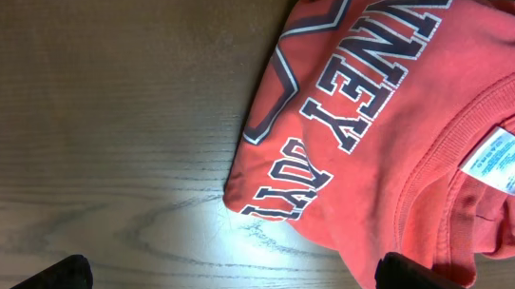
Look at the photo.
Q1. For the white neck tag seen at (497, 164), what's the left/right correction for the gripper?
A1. Estimate: 16.6cm right.

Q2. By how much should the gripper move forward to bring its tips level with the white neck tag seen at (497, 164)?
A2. 10.1cm along the approach axis.

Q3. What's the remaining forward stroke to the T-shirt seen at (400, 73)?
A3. Something like 11.3cm.

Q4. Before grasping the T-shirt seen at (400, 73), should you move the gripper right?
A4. Yes

